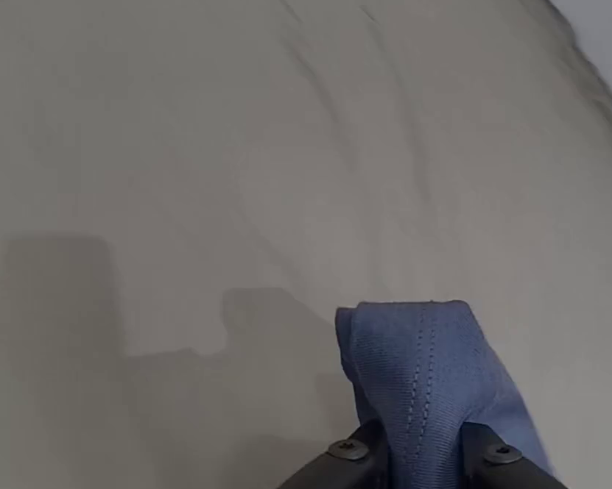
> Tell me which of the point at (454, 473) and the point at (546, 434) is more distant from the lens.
the point at (546, 434)
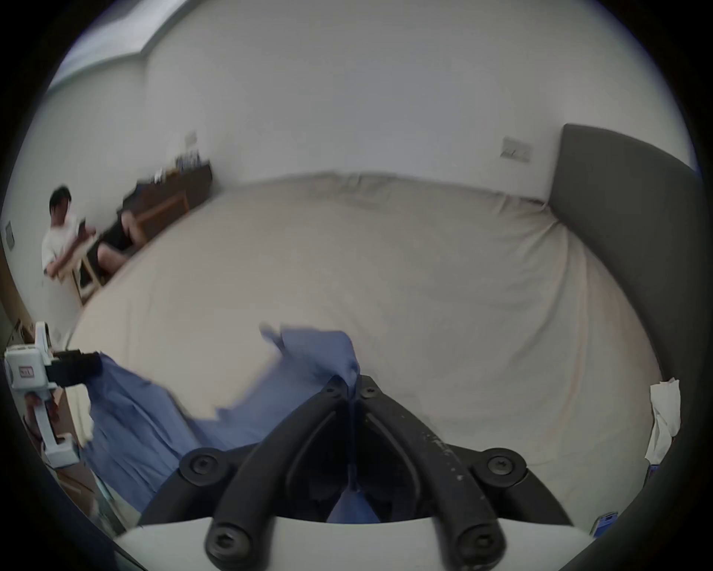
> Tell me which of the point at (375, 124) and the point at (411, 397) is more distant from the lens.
the point at (375, 124)
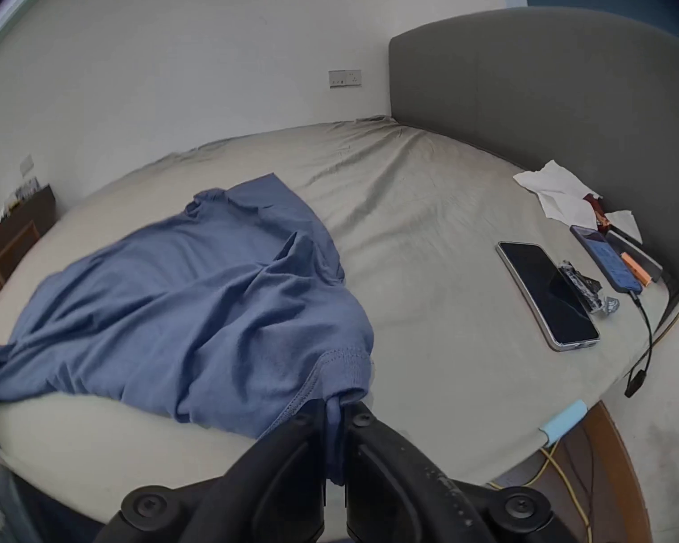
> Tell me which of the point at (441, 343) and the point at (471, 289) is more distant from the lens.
the point at (471, 289)
